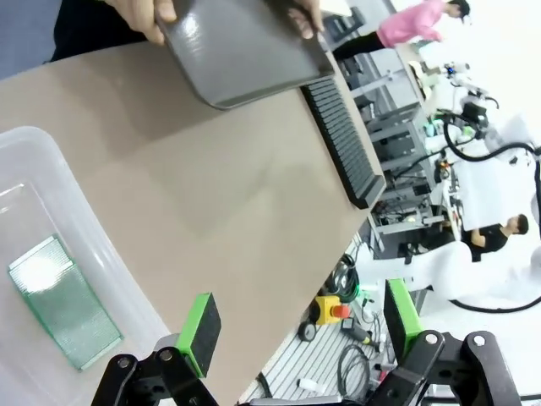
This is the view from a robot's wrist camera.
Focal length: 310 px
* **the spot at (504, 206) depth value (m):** 2.35
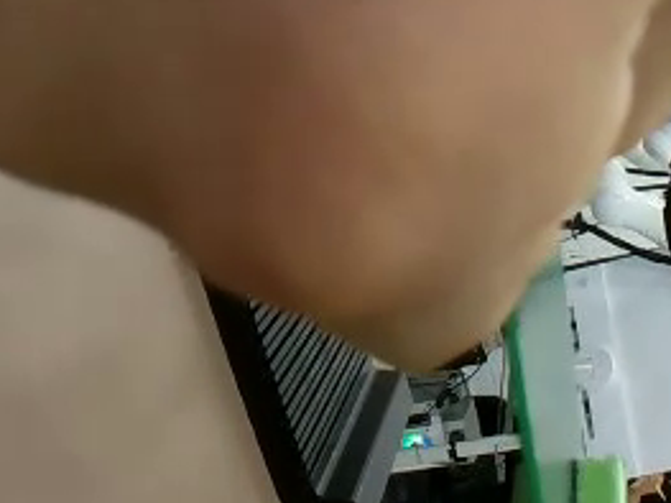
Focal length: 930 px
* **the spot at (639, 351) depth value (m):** 2.58
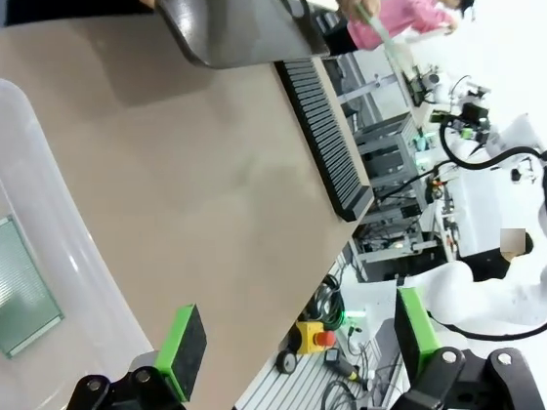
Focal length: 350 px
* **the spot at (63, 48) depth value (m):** 0.37
